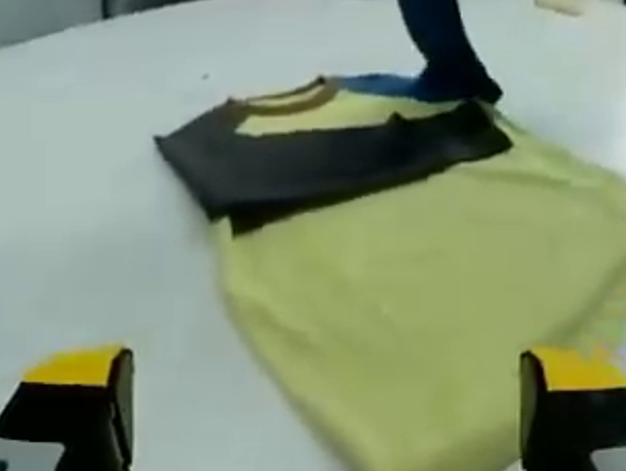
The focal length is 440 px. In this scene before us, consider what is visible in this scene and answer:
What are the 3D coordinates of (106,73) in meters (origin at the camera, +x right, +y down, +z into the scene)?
(-0.317, -0.232, 0.579)

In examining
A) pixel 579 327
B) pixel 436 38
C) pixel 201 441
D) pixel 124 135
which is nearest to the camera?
pixel 201 441

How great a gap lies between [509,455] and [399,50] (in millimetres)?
611

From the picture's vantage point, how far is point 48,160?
0.385 meters

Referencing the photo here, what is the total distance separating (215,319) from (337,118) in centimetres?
26.4

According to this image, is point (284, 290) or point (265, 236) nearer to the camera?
point (284, 290)

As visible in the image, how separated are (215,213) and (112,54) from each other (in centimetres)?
53.7

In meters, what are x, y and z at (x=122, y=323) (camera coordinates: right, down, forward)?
(-0.113, 0.056, 0.243)

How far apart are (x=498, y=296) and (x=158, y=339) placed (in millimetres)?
201

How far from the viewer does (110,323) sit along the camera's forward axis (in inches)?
9.49

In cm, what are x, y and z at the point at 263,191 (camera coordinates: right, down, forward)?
(-3.6, -3.2, 31.5)

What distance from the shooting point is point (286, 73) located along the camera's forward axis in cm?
55.2

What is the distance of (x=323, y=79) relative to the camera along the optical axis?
0.513m

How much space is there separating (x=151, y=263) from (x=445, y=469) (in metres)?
0.216

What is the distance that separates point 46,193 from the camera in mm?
341

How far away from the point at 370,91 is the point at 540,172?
0.223 meters

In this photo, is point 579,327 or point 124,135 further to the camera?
point 124,135

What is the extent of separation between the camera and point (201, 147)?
38.3 cm

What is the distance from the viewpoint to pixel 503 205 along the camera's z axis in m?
0.321

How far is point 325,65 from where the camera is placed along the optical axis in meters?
0.582

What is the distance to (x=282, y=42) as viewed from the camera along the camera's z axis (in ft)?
2.210

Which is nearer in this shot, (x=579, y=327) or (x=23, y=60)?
(x=579, y=327)

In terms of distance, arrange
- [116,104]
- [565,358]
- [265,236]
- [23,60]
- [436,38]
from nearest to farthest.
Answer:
[565,358], [265,236], [436,38], [116,104], [23,60]
